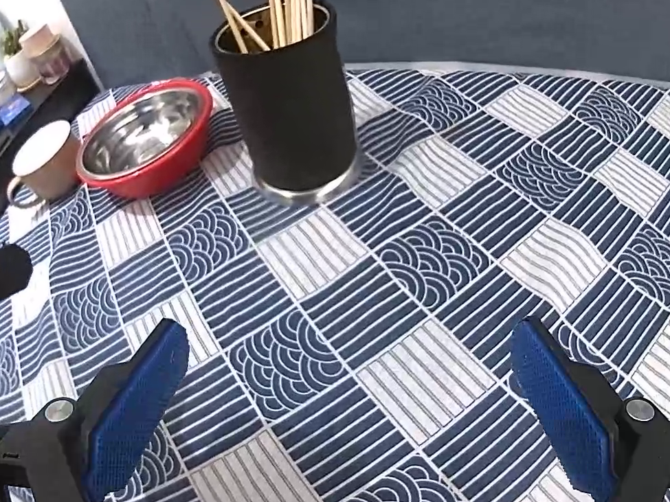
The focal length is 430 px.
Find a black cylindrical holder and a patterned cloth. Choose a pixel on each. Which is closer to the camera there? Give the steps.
Black cylindrical holder: at (289, 95), depth ~ 32.5 cm
Patterned cloth: at (346, 472), depth ~ 24.7 cm
Depths: 24.7 < 32.5
Closer to the camera: patterned cloth
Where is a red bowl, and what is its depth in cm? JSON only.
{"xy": [110, 163], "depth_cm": 45.9}
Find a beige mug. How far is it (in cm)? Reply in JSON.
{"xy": [45, 160], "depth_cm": 43.0}
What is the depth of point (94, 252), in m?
0.409
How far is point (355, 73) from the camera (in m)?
0.540
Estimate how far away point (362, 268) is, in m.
0.351
